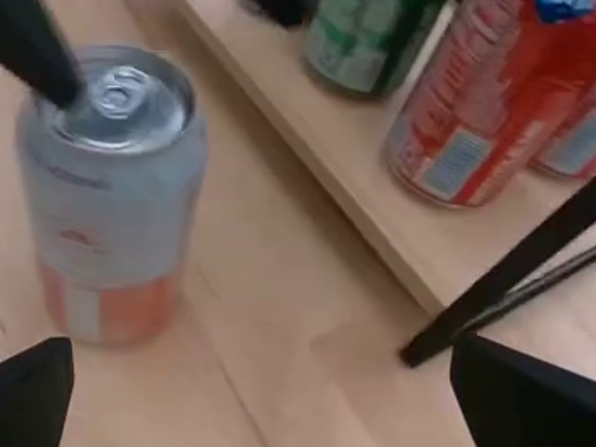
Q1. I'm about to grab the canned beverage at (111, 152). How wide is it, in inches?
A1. 2.3 in

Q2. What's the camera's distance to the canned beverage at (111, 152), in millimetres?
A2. 162 mm

